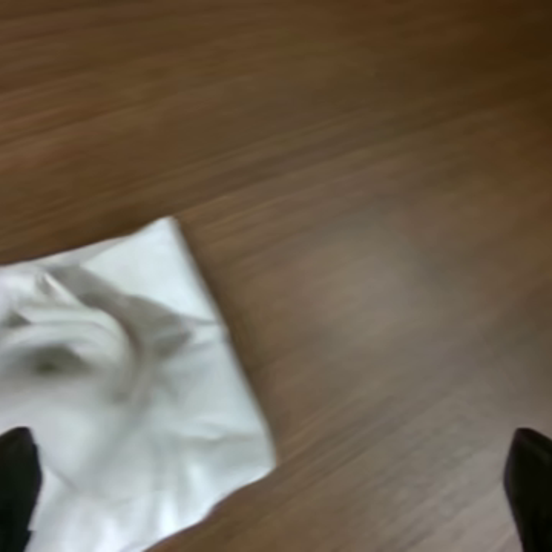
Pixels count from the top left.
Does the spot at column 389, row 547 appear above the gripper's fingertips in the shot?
No.
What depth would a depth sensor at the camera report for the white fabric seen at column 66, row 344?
It's 24 centimetres away.
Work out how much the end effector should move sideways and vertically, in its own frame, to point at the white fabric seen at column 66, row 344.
Go 10 centimetres to the left and 6 centimetres down.
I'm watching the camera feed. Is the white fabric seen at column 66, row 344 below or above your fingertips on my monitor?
The white fabric seen at column 66, row 344 appears above the fingertips in the photo.
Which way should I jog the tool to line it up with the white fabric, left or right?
The white fabric? left.
